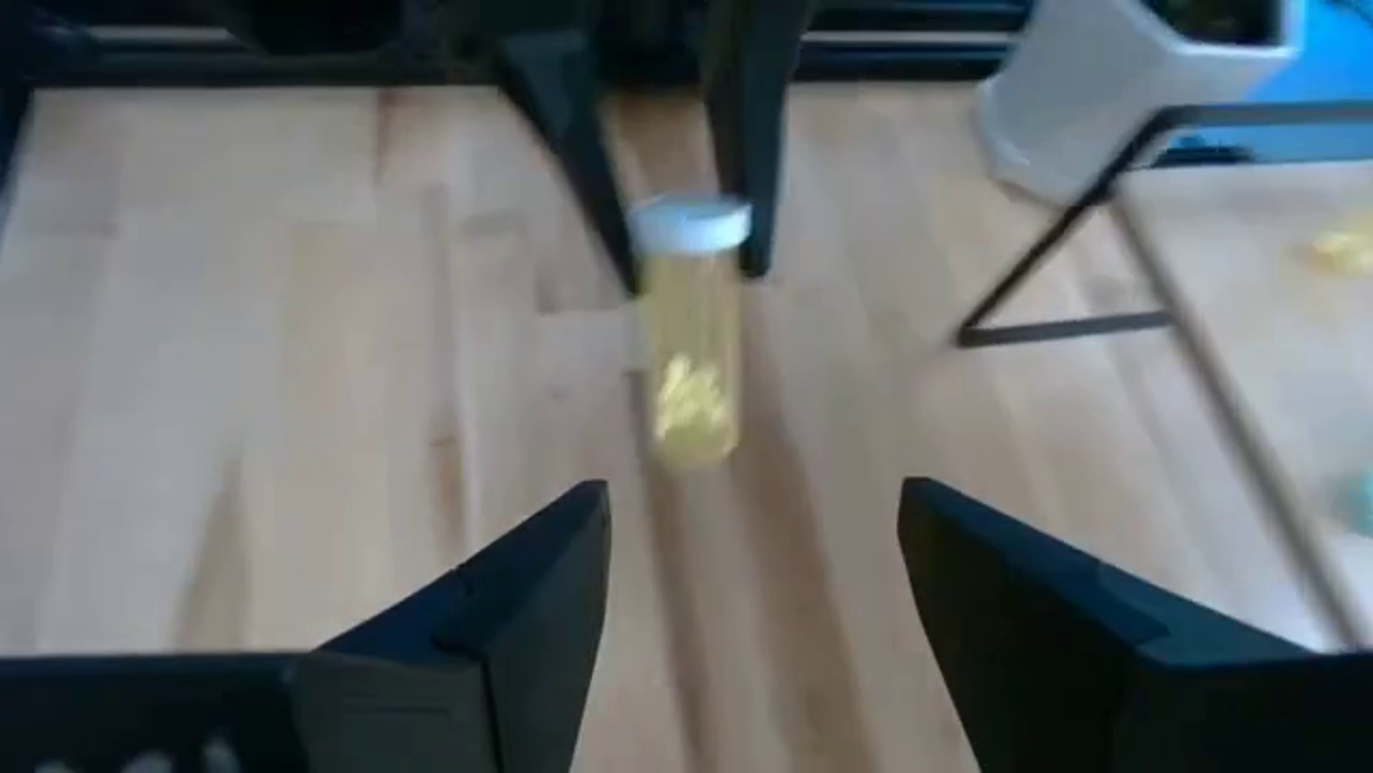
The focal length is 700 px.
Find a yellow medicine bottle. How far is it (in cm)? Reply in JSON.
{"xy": [689, 226], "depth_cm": 15.6}
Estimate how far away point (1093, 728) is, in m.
0.063
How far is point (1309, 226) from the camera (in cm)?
29.5
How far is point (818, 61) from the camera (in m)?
0.494
